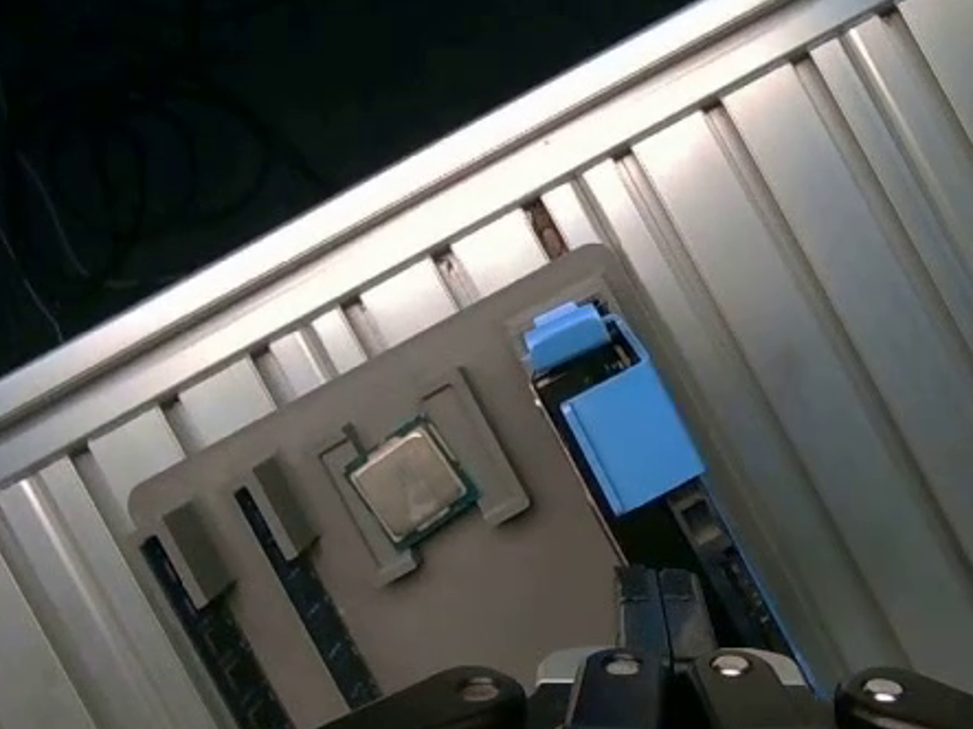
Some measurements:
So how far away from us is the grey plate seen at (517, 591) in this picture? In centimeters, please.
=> The camera is 32.7 centimeters from the grey plate seen at (517, 591).
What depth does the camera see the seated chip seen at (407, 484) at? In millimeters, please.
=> About 315 millimeters.
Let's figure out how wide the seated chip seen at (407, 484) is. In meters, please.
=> Best guess: 0.035 meters.
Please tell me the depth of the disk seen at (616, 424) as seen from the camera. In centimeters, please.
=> It's about 17.7 centimeters away.
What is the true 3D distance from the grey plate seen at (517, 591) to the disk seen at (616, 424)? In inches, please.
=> Around 7.0 inches.
